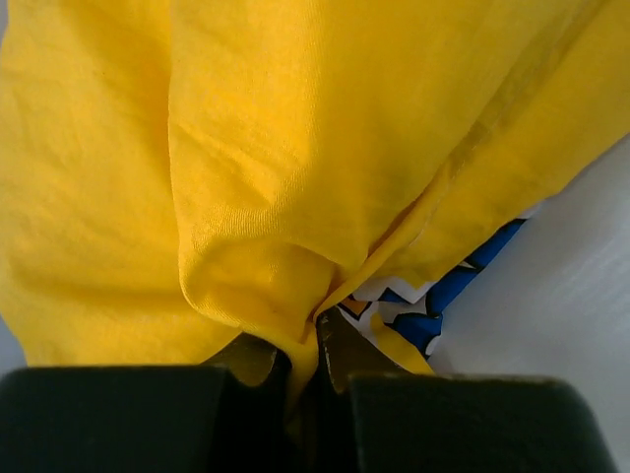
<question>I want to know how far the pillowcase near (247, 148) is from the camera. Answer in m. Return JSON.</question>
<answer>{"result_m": 0.094}</answer>
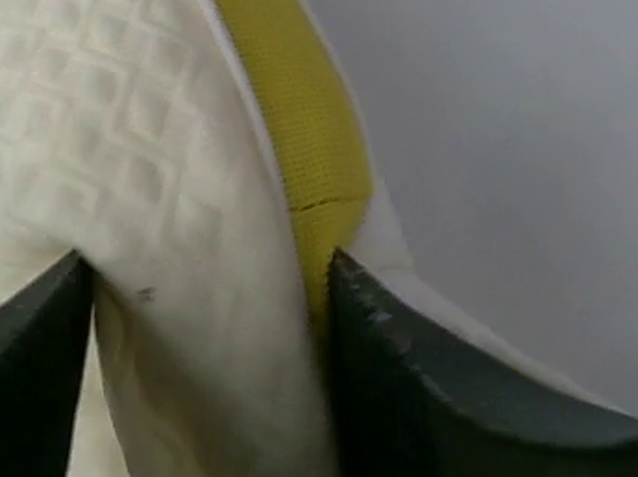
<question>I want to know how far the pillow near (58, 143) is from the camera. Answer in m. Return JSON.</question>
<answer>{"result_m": 0.137}</answer>
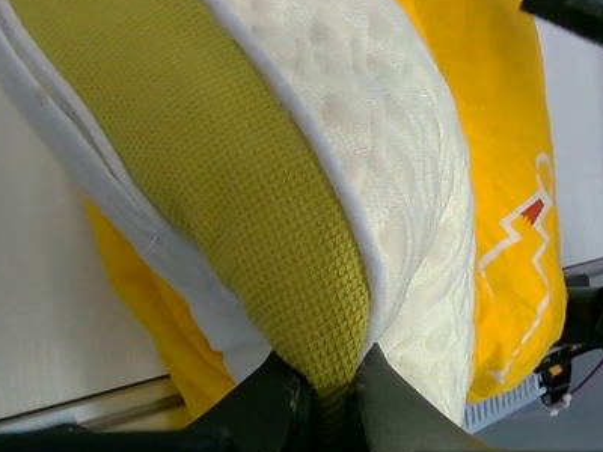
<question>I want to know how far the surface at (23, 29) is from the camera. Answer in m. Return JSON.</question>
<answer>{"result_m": 0.121}</answer>
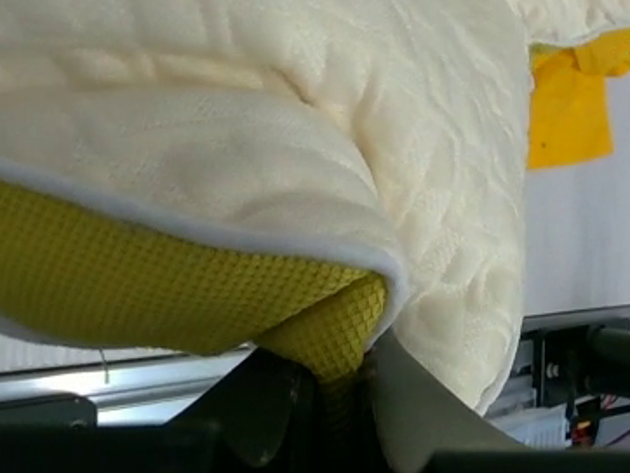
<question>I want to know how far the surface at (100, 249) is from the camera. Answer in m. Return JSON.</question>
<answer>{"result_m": 0.096}</answer>
